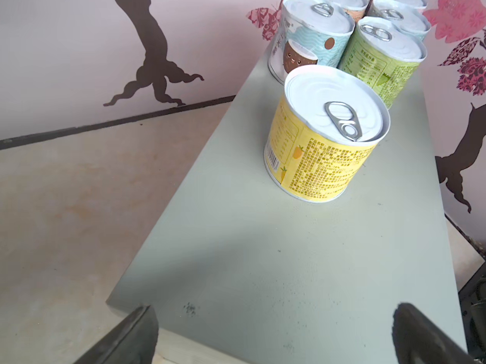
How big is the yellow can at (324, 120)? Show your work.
True span ≈ 9.4 cm
Endpoints: (277, 184), (356, 78)
Apparent span = √((356 − 277)² + (184 − 78)²) = 132 px
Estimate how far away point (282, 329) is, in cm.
14.3
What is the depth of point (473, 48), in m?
0.626
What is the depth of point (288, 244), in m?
0.173
